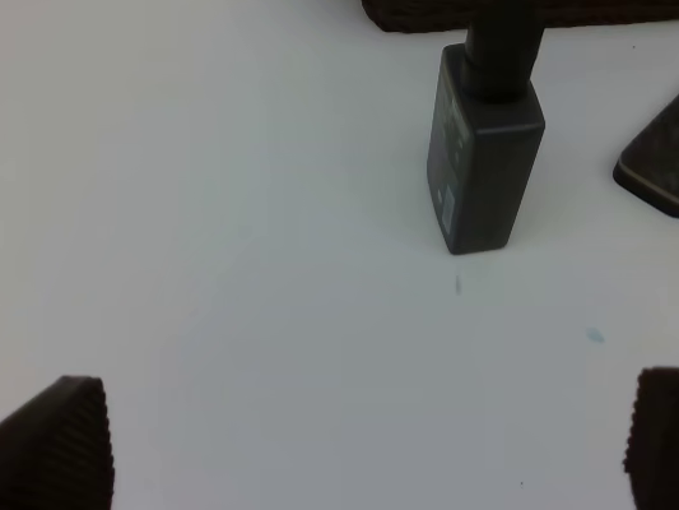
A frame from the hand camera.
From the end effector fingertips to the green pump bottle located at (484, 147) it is 0.23 meters.
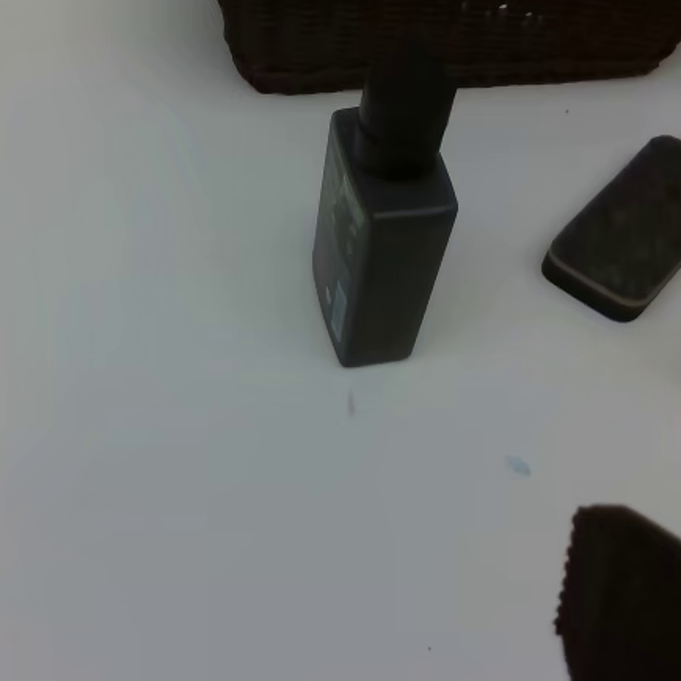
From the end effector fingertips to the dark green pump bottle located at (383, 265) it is 0.24 meters.
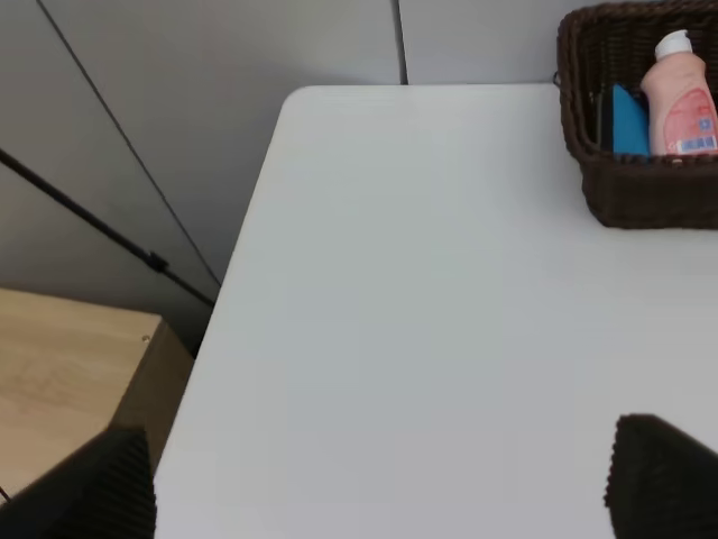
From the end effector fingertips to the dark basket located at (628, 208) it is 0.45 meters.
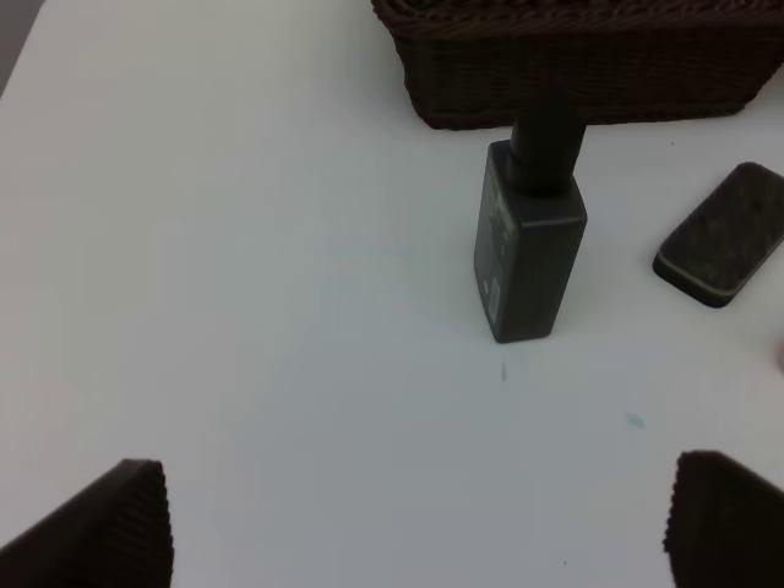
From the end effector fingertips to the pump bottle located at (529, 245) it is 0.23 meters.
